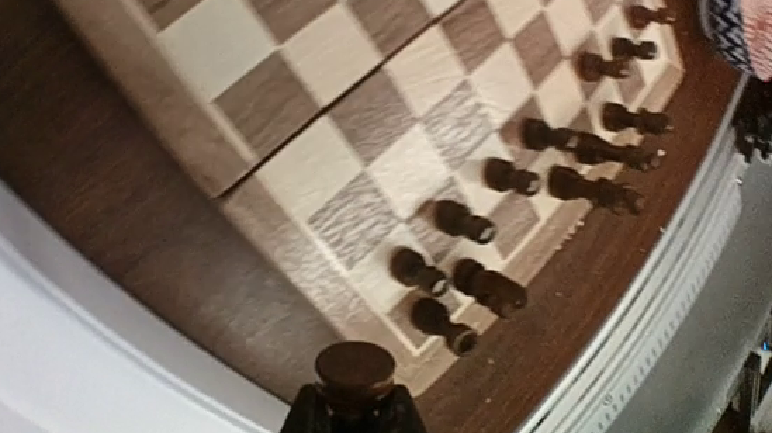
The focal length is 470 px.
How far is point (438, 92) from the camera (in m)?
0.194
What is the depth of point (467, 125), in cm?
20.3
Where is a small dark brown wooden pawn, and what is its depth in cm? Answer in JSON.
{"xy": [409, 267], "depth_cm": 19.2}
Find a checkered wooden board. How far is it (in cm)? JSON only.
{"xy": [333, 66], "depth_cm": 17.4}
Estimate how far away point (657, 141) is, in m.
0.314
